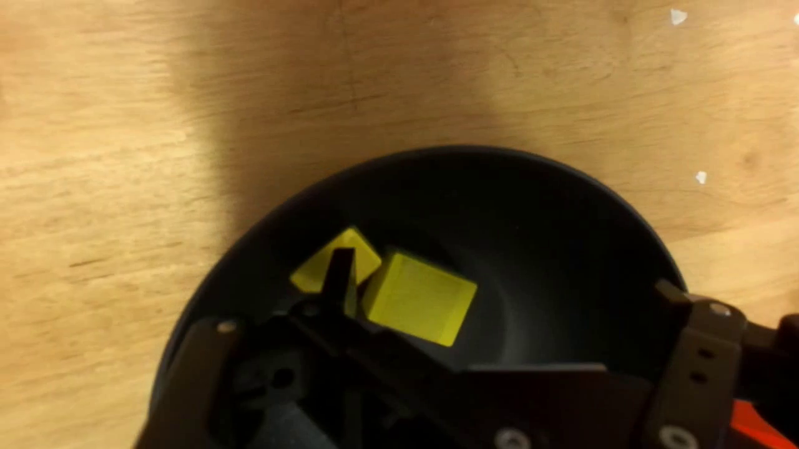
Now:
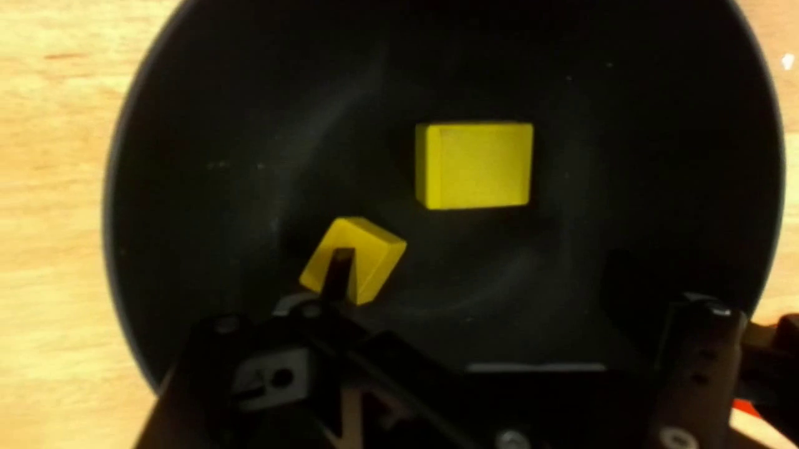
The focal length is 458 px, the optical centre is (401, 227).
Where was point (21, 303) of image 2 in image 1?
out of view
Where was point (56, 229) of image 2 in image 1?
[84, 406]
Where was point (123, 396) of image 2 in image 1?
out of view
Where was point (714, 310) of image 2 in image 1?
on the gripper
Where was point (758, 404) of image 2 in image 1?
on the gripper
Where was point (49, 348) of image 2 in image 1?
out of view
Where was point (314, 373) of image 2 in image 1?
on the gripper
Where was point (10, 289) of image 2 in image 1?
out of view
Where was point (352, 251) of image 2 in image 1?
on the gripper
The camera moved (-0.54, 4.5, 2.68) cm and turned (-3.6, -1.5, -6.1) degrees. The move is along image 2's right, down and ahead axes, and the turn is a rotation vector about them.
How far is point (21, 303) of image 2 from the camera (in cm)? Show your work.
Same point in image 1: out of view, so can't triangulate
Depth ≈ 16.6 cm
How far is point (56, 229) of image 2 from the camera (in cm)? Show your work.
Same point in image 1: (84, 406)
Lens distortion: small
Corrected for the turn = (84, 406) rotated by (3.6, 1.5, 6.1) degrees = (92, 338)
Shift in y = 338 − 229 = 109 px
Pixels from centre = 338 − 227 = 111 px
Depth = (focal length × move down − pixels from centre × move ahead) / shift = (458 × 4.5 − 111 × 2.68) / 109 = (2061 − 297.48) / 109 = 1763.52 / 109 = 16.2 cm
